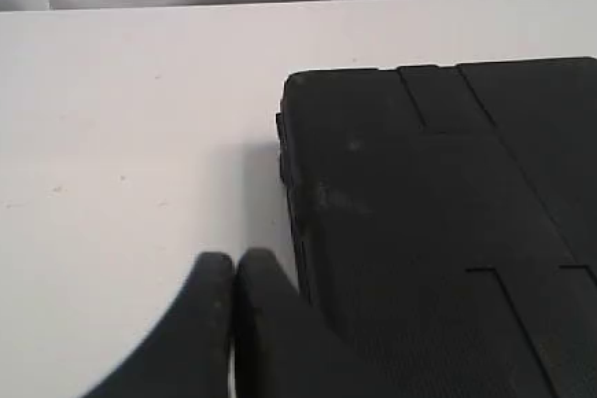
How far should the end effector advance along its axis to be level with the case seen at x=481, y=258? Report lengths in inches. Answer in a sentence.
Along where the gripper points, the separation between its tips and the case seen at x=481, y=258 is 5.7 in.
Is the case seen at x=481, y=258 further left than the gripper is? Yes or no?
No.
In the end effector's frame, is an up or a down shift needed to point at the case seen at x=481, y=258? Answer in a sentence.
For pointing at the case seen at x=481, y=258, the required vertical shift in gripper coordinates is down.
